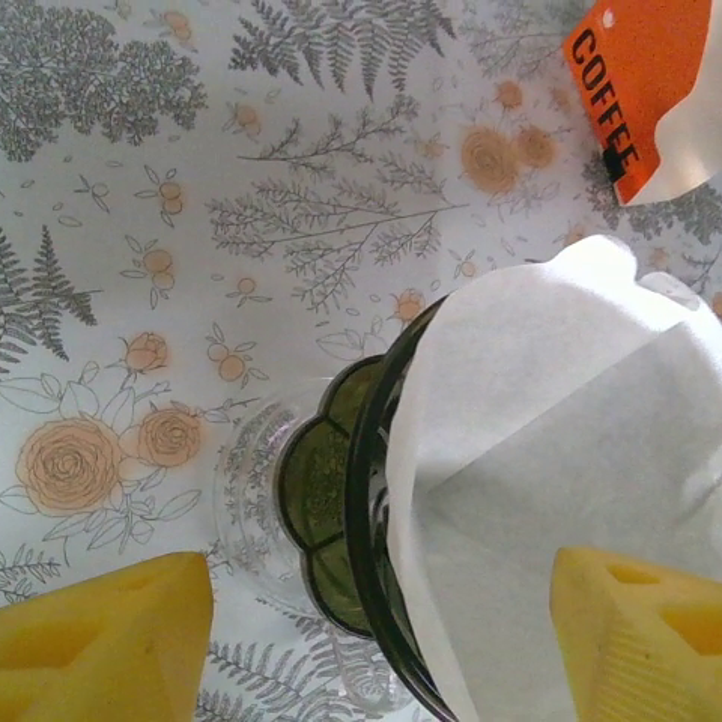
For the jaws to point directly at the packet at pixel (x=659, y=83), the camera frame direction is up.
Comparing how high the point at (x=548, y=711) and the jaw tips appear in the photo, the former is lower.
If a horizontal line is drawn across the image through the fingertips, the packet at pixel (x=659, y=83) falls above it.
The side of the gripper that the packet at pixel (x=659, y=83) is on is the right.
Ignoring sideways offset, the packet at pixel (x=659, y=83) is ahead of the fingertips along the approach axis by 315mm.
